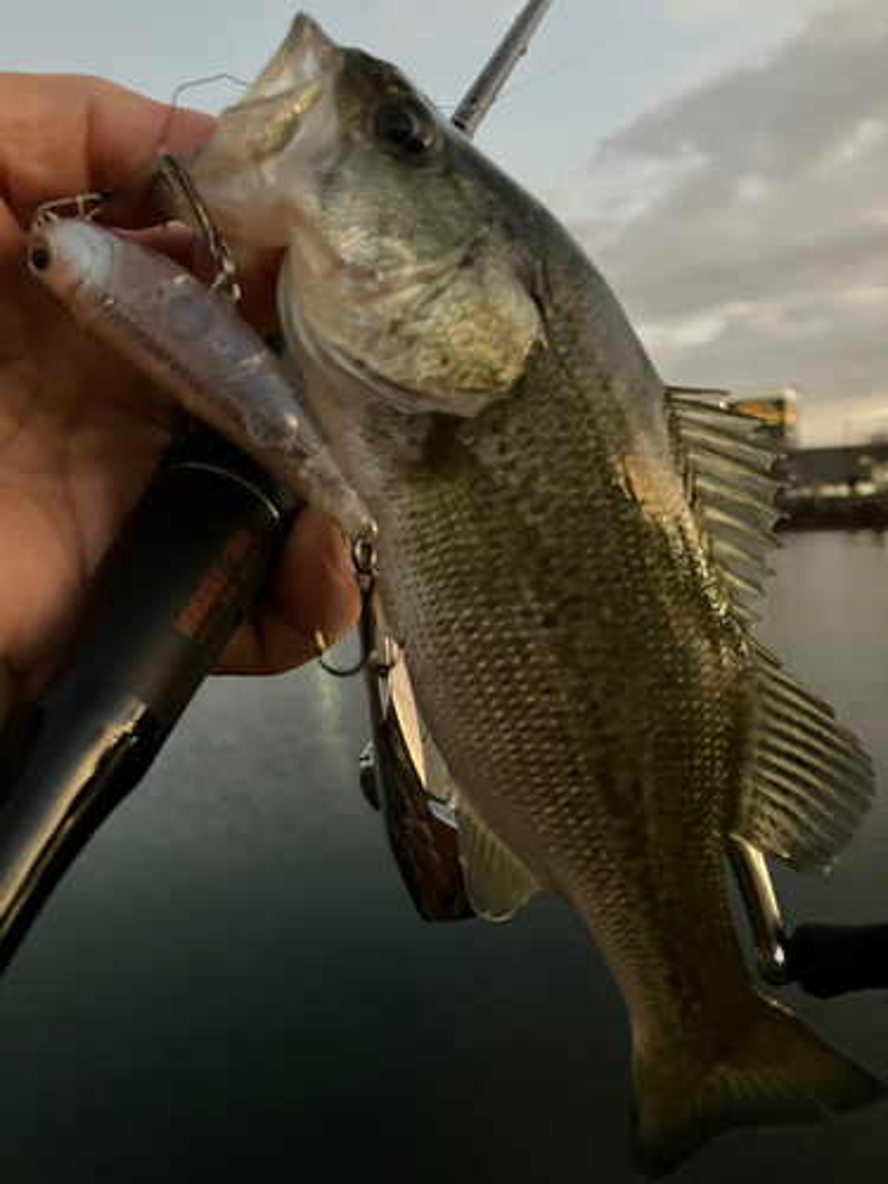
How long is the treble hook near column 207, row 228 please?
2.7 cm, roughly.

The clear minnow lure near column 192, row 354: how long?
Somewhere around 6.8 cm.

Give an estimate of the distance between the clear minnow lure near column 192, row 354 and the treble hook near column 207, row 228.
About 2.3 cm, straight-line.

